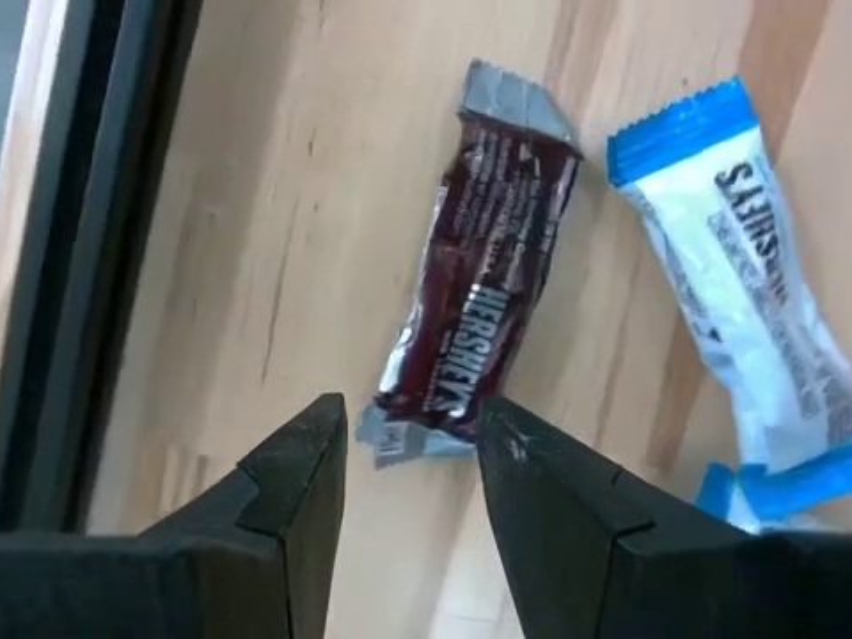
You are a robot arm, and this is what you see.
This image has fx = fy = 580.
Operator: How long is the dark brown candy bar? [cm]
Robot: 8.6 cm
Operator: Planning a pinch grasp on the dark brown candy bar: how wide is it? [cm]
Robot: 2.6 cm
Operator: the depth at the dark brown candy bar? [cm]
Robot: 12.2 cm
